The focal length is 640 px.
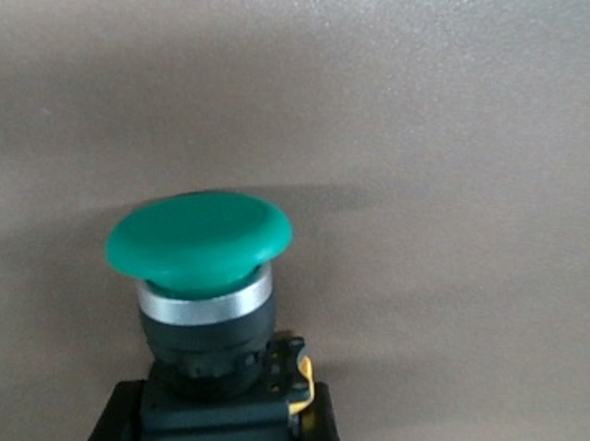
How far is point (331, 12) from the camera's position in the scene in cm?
13.8

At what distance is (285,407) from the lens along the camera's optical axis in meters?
0.133

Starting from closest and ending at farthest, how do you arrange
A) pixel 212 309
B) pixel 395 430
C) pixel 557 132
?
pixel 212 309 < pixel 557 132 < pixel 395 430

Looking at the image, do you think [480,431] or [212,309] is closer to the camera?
[212,309]

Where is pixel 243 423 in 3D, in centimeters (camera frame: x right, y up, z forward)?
(-1.1, -4.2, 13.4)

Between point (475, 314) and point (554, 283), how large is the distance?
0.021 meters

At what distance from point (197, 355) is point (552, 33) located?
104 millimetres

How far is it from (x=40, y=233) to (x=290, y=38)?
0.074m

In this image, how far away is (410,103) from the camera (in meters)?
0.145

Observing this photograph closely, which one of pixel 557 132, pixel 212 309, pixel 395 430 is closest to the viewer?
pixel 212 309

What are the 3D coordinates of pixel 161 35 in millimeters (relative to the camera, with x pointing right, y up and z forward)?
(-30, 41, 138)

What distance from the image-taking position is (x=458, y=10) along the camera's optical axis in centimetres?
14.0

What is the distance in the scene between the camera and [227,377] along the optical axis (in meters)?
0.133

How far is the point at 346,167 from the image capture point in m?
0.149

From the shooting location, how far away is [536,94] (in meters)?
0.146

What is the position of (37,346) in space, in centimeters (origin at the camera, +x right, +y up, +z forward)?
(-6.4, -3.1, 15.7)

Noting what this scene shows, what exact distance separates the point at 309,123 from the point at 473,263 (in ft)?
0.173

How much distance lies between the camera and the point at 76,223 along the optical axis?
0.149 m

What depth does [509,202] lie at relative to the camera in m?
0.153

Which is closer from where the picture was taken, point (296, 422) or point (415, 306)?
point (296, 422)

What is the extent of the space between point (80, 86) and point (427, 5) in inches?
3.12

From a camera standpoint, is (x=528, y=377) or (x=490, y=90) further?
(x=528, y=377)
